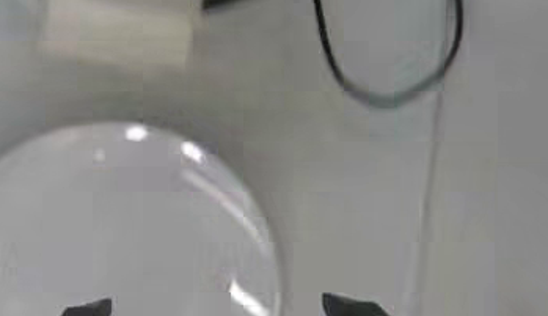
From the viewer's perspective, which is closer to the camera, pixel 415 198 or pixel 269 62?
pixel 269 62

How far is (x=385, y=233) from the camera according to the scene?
1.829ft

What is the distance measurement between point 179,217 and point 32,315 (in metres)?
0.159

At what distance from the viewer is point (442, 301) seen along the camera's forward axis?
1.903 ft

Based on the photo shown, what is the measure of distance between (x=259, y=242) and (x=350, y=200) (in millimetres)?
109

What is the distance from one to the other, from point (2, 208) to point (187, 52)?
242 millimetres

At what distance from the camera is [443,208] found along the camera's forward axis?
1.903 feet

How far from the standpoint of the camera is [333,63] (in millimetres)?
499

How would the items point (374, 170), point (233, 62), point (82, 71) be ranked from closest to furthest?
point (82, 71) < point (233, 62) < point (374, 170)

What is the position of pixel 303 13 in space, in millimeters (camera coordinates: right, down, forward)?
(27, -140, 524)

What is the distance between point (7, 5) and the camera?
42.5 centimetres

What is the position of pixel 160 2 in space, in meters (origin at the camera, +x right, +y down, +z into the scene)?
(-0.061, -0.084, 0.278)

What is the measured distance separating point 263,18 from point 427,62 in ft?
0.605

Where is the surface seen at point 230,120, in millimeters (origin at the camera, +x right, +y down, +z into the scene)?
(-43, -36, 498)

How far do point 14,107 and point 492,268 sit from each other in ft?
1.714

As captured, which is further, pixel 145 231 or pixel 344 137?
pixel 344 137

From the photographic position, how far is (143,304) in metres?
0.463

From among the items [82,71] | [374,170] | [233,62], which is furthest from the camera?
[374,170]

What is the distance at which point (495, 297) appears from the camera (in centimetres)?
60.3

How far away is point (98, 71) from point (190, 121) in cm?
9.6

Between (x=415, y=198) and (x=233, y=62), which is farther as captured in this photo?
(x=415, y=198)

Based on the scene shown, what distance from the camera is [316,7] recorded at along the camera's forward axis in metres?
0.501

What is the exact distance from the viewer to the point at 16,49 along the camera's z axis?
42.8cm
